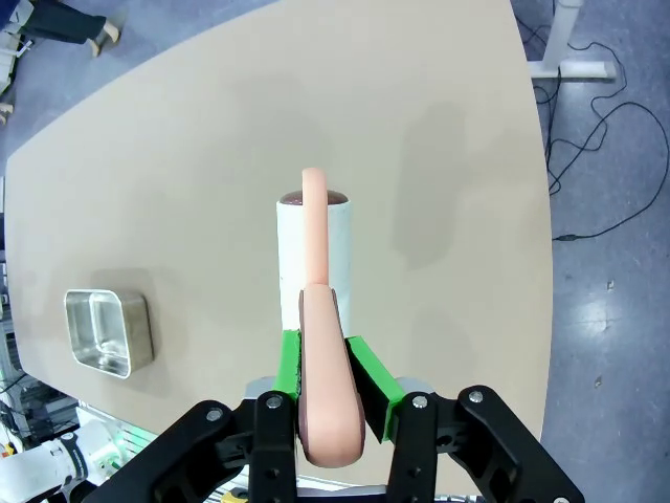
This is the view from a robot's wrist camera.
Ranking the pan located at (108, 331) and the white roller located at (292, 257) by distance from the camera, which comes out farther? Reply in plain English. Answer: The pan is the farther one.
Report the depth value at point (48, 73). Reply in plain English. Answer: Roughly 2114 millimetres from the viewpoint.
What's the range from the camera to point (12, 225)? Reply in plain English. Answer: 729 millimetres, roughly.
Range to point (45, 202)? Reply in plain English. Answer: It's about 637 millimetres away.
If I'm looking through this camera, how far away is the table located at (188, 158)? Reply in plain English. Answer: About 466 millimetres from the camera.
Of point (153, 190) and point (474, 150), which is a longer way from the camera? Reply in plain English. Answer: Point (153, 190) is further.
How far does point (99, 463) lie from the point of view of this shot? Reply in plain English. Answer: It's about 741 millimetres away.
camera to point (69, 302) distance pls
Reply in plain English. Answer: That's 528 millimetres.
